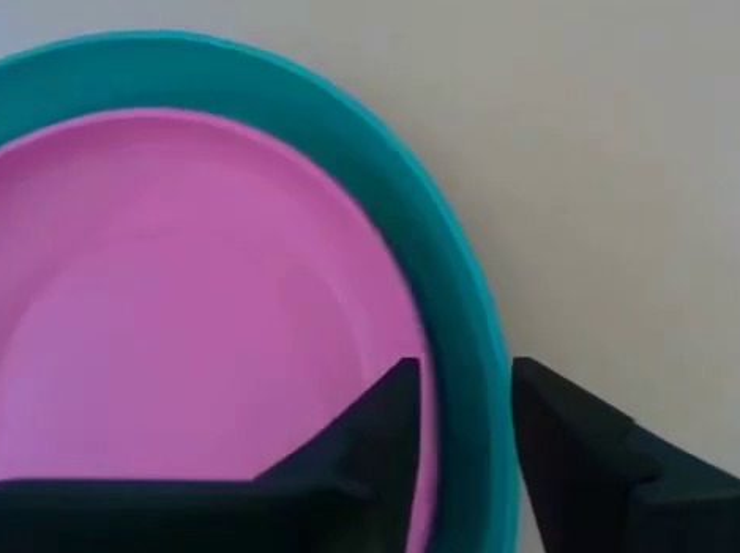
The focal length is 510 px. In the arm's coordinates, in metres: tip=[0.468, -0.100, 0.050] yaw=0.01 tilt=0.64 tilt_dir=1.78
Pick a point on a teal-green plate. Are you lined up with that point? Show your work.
Teal-green plate: pixel (467, 317)
Spot straight below the gripper: (469, 387)
Offset right in the image ≈ 0.000 m
Offset up in the image ≈ 0.016 m
Image right, in the arm's axes = (cos(yaw), sin(yaw)) = (cos(0.01), sin(0.01)) = (1.000, 0.010)
Image up, in the arm's axes = (-sin(yaw), cos(yaw)) = (-0.010, 1.000)
Move = offset right × image right + offset up × image up = 0.000 × (1.000, 0.010) + 0.016 × (-0.010, 1.000) = (0.000, 0.016) m
Target = tip + move = (0.468, -0.100) + (0.000, 0.016) = (0.468, -0.084) m
Length of the move = √(0.000² + 0.016²) = 0.016 m
Lined up (within 0.02 m)? 0.016 < 0.02, so yes
